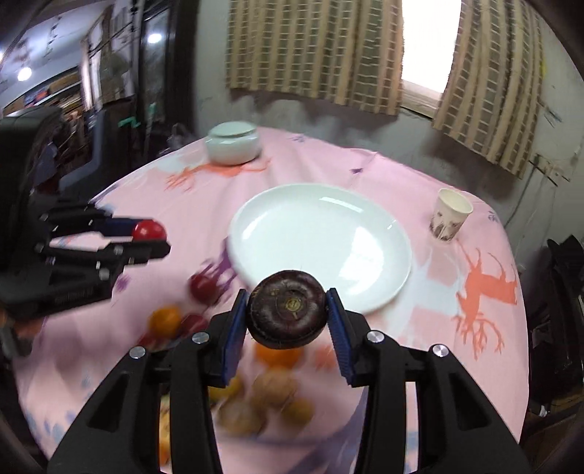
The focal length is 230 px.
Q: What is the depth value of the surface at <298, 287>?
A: about 108 millimetres
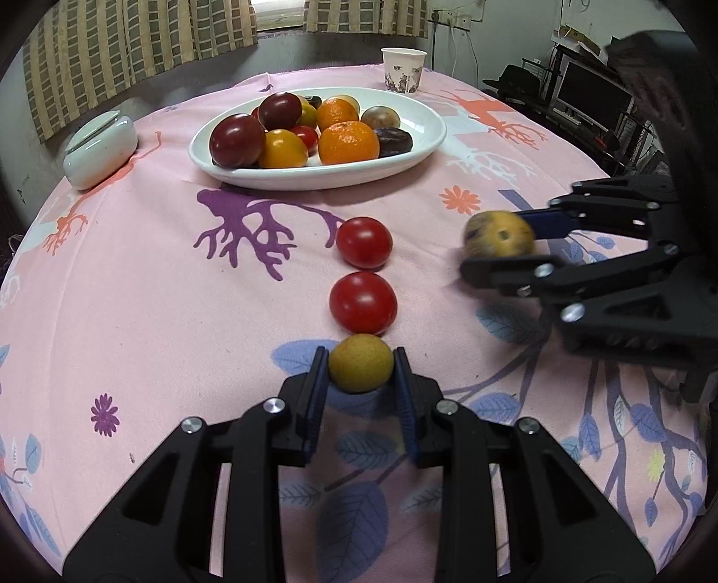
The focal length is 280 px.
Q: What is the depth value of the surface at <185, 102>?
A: about 400 millimetres
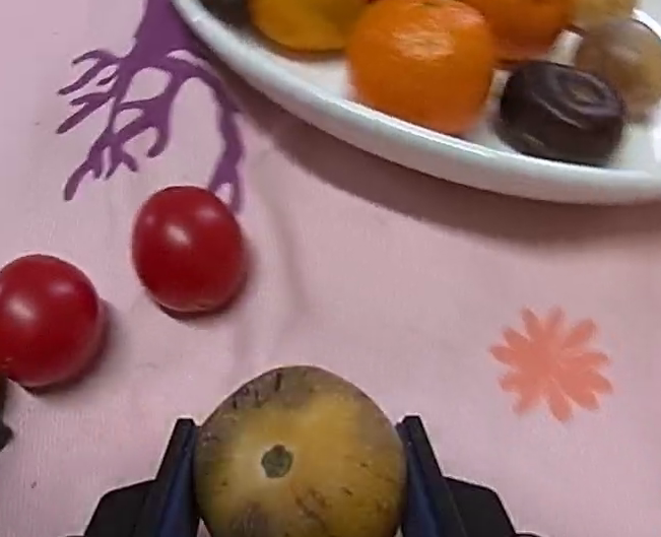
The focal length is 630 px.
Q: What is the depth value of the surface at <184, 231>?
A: about 145 millimetres
